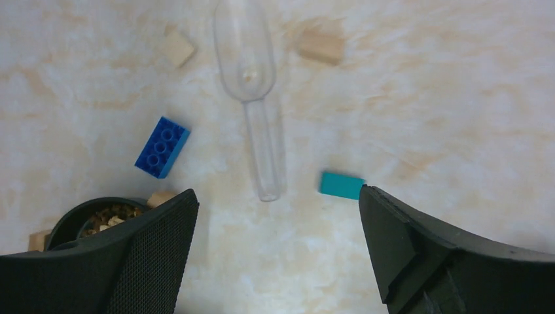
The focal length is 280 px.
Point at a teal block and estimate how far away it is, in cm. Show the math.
Position in the image: (340, 186)
Edge pixels: (339, 196), (343, 175)
Span in the image = sqrt((343 - 339)**2 + (196 - 175)**2) = 21 px
Actual span ~ 2.5 cm
Depth = focal length * actual span / span in the image = 280 * 2.5 / 21 = 33.3 cm
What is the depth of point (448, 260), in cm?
7.4
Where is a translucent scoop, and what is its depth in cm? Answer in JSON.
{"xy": [241, 36], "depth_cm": 34.9}
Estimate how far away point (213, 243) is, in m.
0.333
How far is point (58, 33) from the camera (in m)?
0.347
